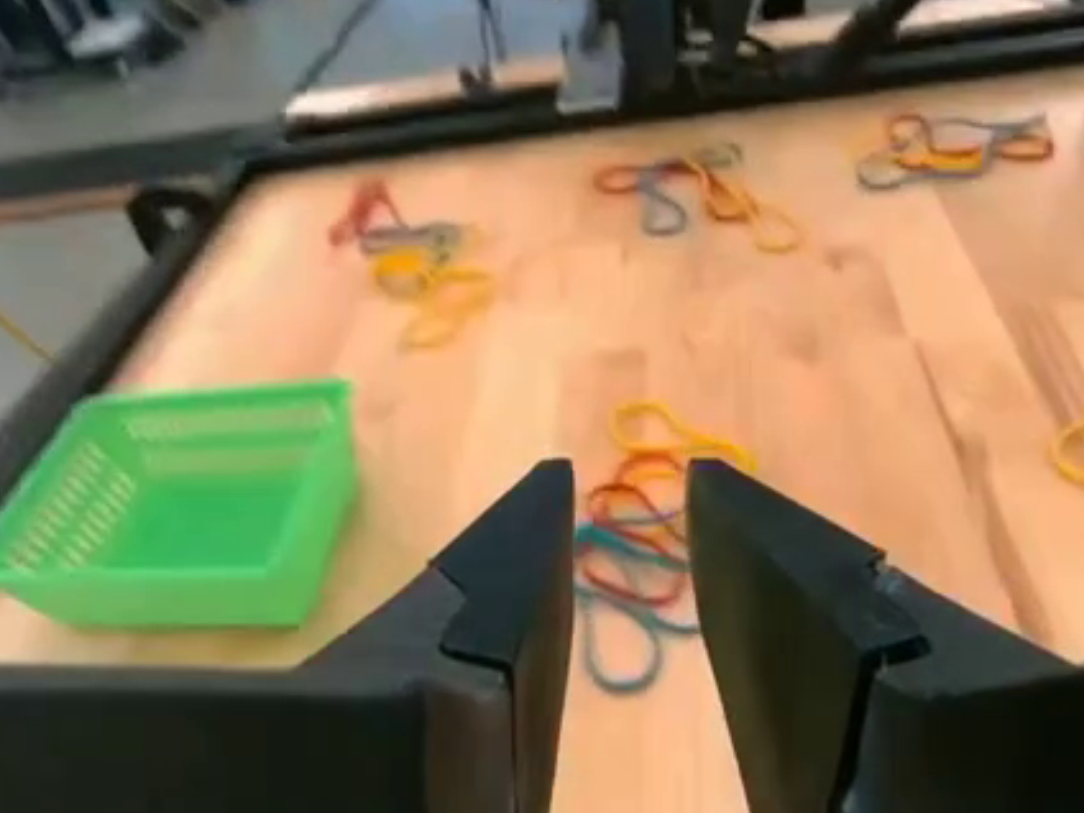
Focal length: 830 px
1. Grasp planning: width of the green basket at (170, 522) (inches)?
About 6.1 in
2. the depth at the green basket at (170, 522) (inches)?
About 16.8 in
